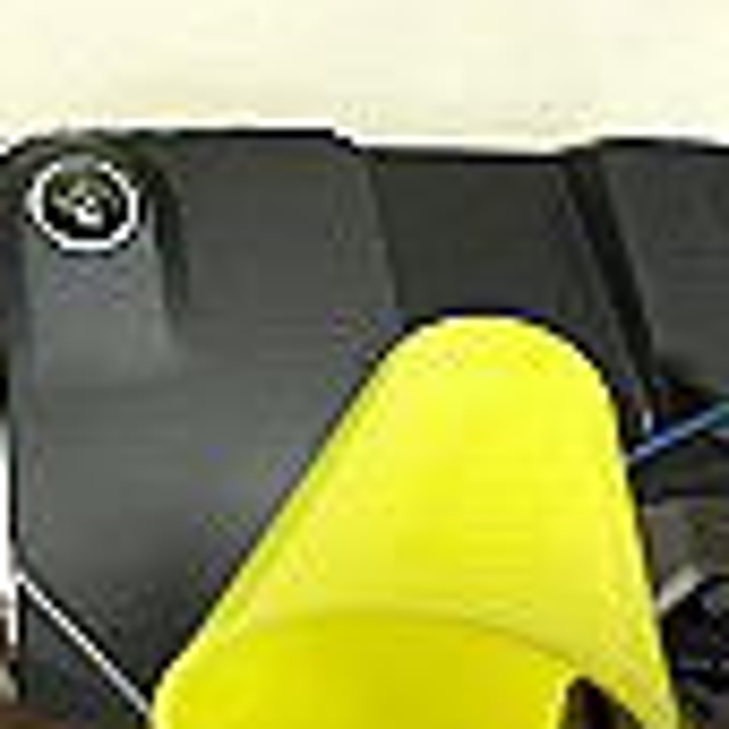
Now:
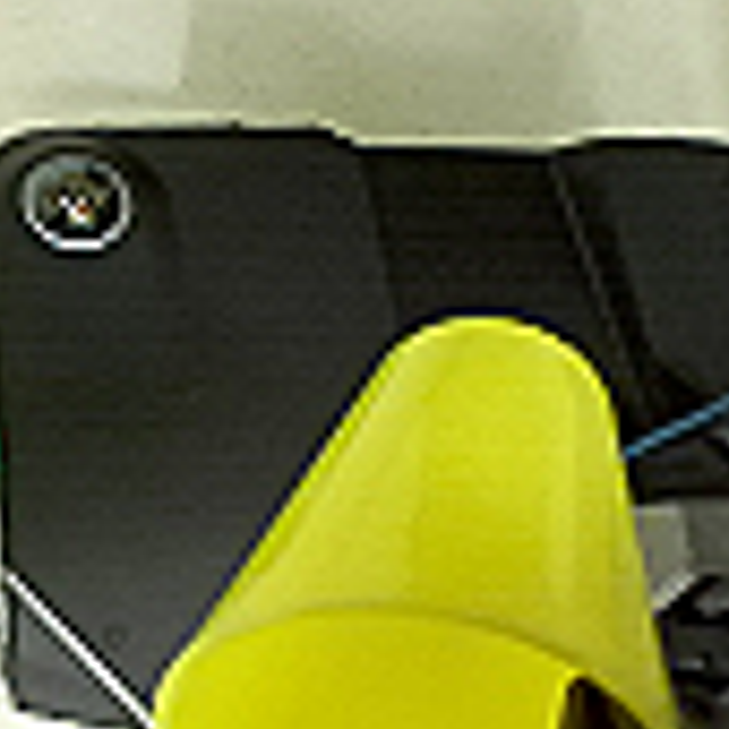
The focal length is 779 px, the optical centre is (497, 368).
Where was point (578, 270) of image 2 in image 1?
[579, 269]
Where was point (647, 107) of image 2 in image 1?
[655, 106]
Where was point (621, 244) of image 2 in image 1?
[626, 245]
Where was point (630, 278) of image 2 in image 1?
[635, 279]
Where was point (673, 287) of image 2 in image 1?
[678, 288]
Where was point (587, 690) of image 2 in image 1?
on the gripper
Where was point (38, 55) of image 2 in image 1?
[49, 56]
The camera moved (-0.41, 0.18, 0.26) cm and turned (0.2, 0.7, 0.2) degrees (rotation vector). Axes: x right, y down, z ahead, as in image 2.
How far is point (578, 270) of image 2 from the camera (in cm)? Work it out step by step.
Match in image 1: (579, 269)
Lens distortion: small
Without the rotation = (579, 269) rotated by (-0.2, -0.7, -0.2) degrees = (569, 272)
Shift in x = 569 - 578 = -9 px, too small to triangulate
Depth ≈ 61.0 cm
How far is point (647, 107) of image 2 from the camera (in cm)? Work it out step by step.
Match in image 1: (655, 106)
Lens distortion: small
Without the rotation = (655, 106) rotated by (-0.2, -0.7, -0.2) degrees = (644, 109)
Shift in x = 644 - 647 = -3 px, too small to triangulate
Depth ≈ 102.9 cm
